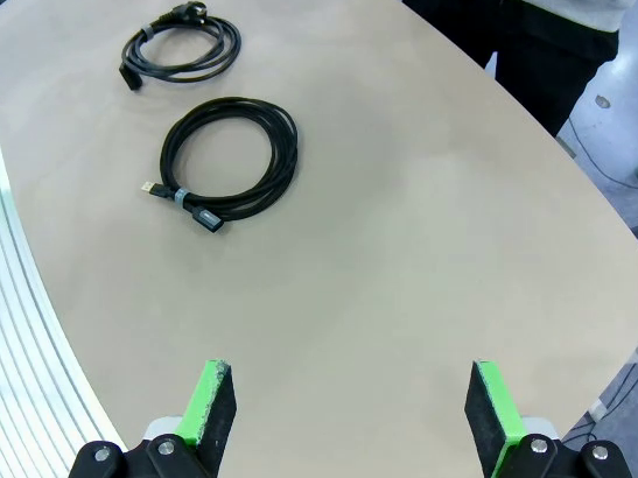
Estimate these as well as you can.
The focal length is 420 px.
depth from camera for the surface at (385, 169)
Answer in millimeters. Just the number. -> 452
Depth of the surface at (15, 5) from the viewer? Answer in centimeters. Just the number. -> 62.5
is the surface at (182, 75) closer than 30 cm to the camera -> Nope
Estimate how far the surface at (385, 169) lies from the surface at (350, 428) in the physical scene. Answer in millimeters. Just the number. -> 269
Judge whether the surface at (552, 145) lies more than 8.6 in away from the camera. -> Yep
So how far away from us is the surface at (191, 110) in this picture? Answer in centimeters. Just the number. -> 46.5
